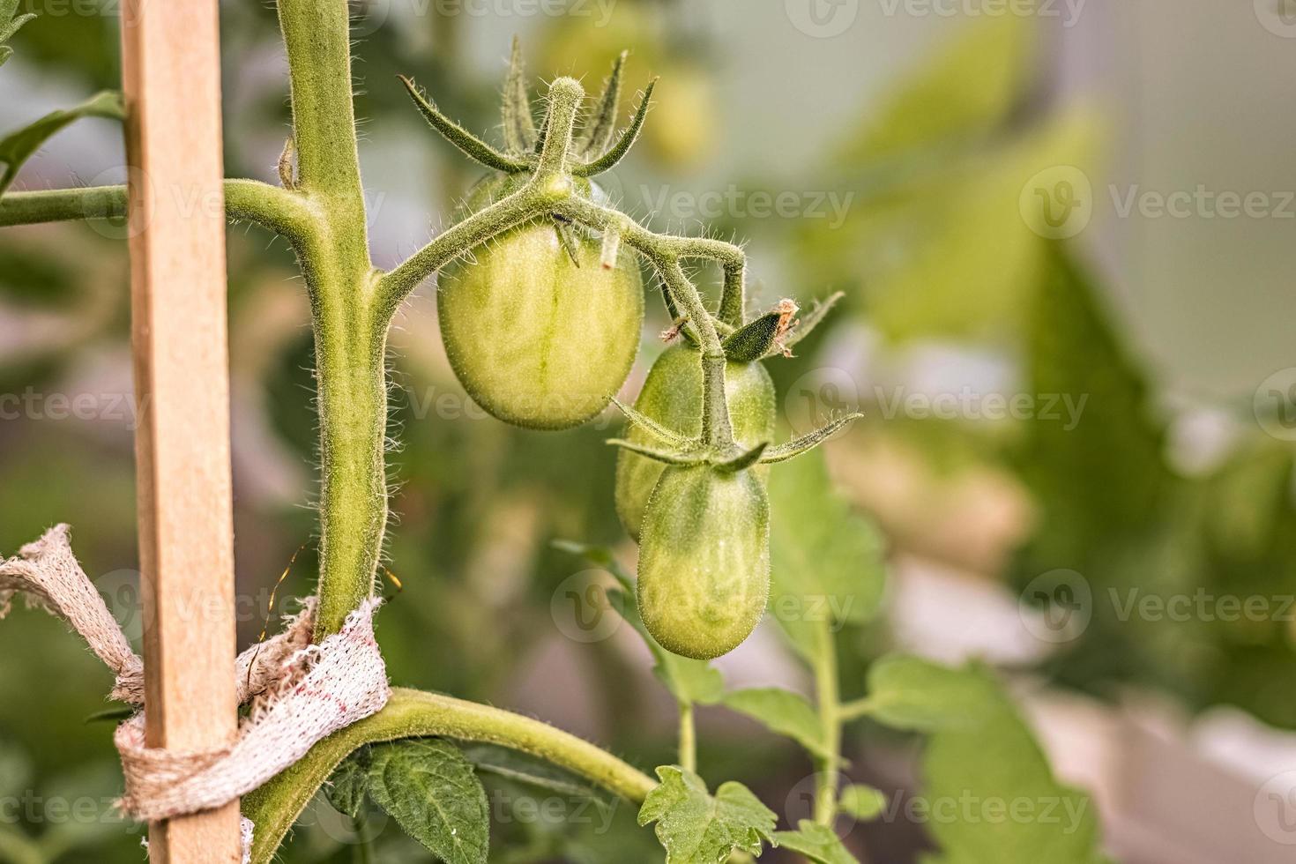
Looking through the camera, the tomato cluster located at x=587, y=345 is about 12.3in away.
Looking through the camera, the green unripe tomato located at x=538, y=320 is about 12.1in away.
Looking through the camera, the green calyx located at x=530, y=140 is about 12.8in away.
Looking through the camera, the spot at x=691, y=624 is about 11.8in away.
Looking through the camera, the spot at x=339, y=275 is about 11.7in away.
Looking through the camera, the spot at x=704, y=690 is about 13.6in away.
